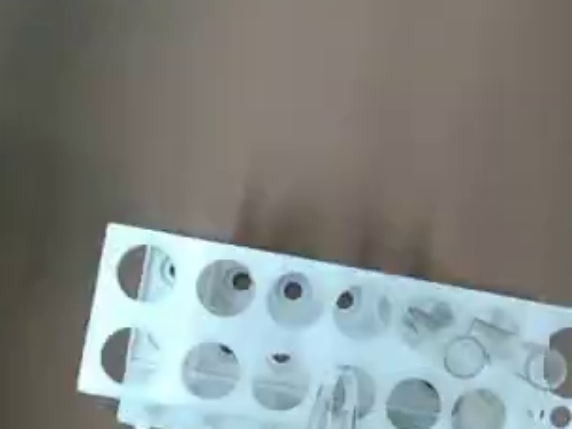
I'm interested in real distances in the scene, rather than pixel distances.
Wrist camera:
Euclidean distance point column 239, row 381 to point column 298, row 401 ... 2.5cm
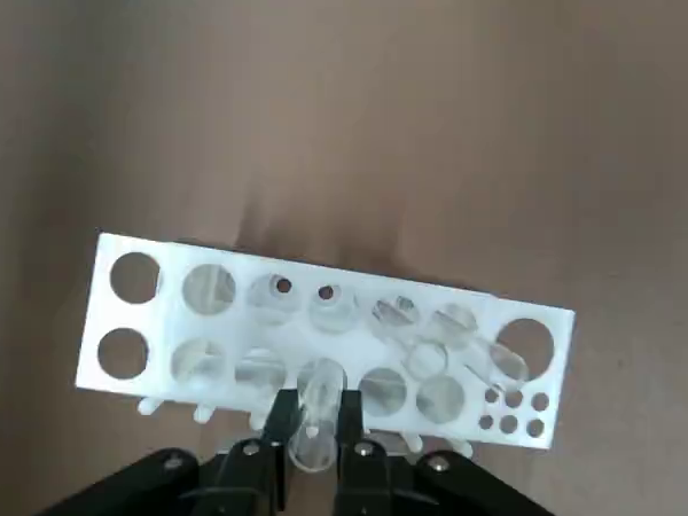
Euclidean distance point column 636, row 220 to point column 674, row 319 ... 7.7cm
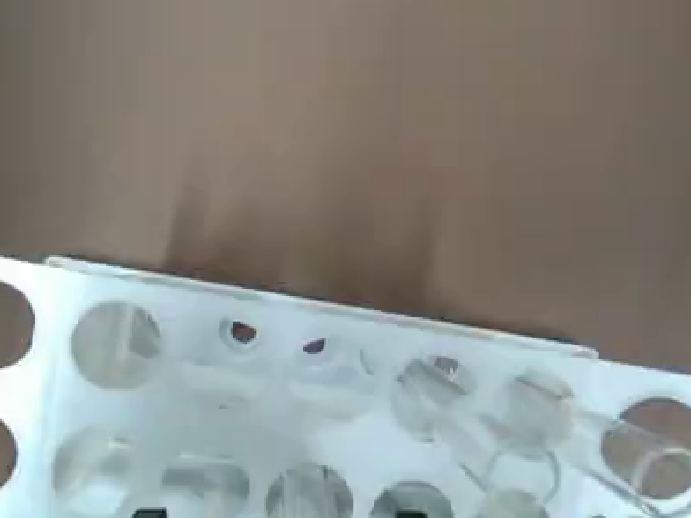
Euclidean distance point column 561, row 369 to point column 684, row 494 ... 5.6cm
